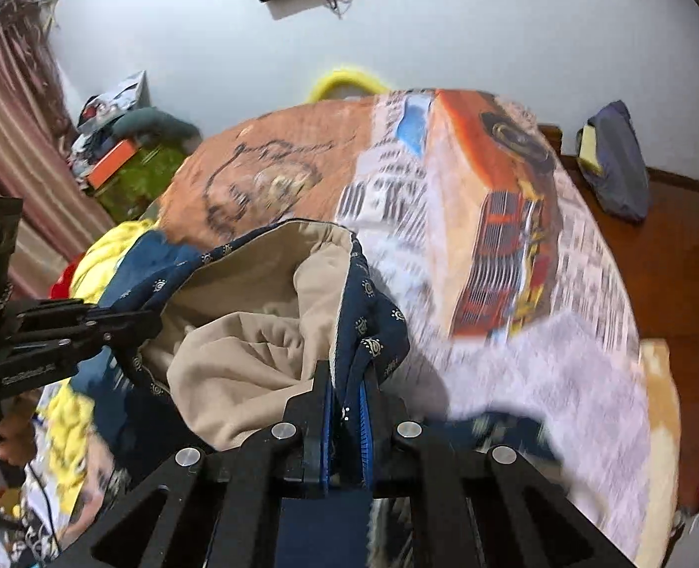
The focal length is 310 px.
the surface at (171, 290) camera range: 0.17 metres.
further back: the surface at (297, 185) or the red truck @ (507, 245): The surface at (297, 185).
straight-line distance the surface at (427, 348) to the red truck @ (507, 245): 0.18 metres.
